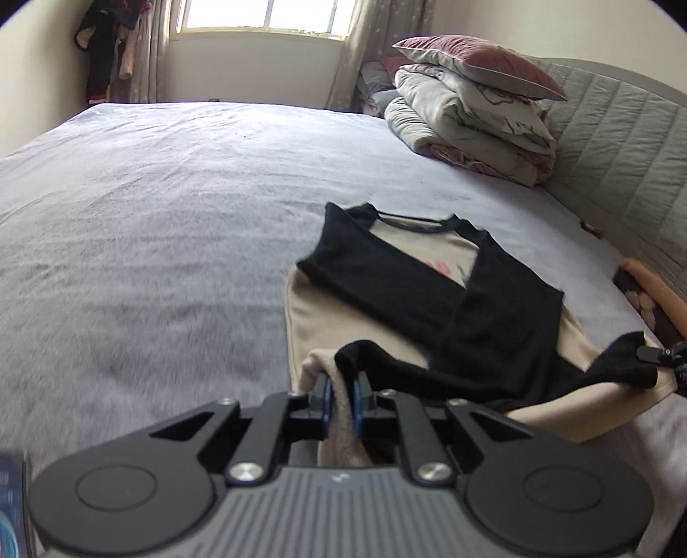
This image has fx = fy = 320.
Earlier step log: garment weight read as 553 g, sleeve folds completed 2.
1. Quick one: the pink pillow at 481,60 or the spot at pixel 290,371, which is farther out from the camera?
the pink pillow at 481,60
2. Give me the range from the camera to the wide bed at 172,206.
390 millimeters
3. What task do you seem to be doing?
I seem to be folding or spreading out a garment on the bed.
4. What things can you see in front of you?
I can see a bed with a pale cover, a beige and black garment, folded bedding with a pillow on top, a padded headboard, curtains and a window.
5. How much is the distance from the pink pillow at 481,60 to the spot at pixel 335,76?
1807 millimeters
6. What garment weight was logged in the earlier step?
553 g
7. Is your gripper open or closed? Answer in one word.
Closed
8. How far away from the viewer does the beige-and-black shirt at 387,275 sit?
345 millimeters
